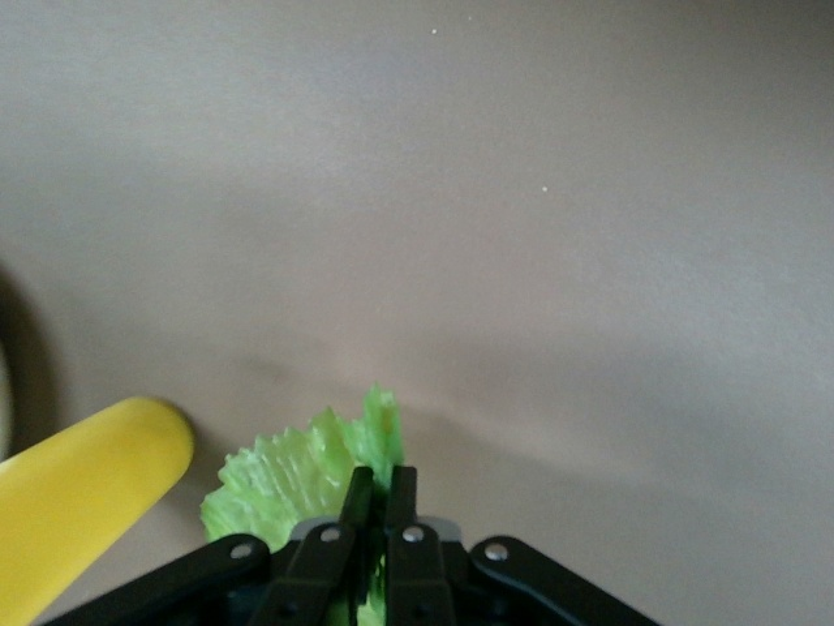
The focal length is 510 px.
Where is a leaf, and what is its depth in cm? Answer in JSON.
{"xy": [301, 474], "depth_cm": 16.7}
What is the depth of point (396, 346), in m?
0.228
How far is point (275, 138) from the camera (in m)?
0.219
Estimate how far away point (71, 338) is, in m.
0.233
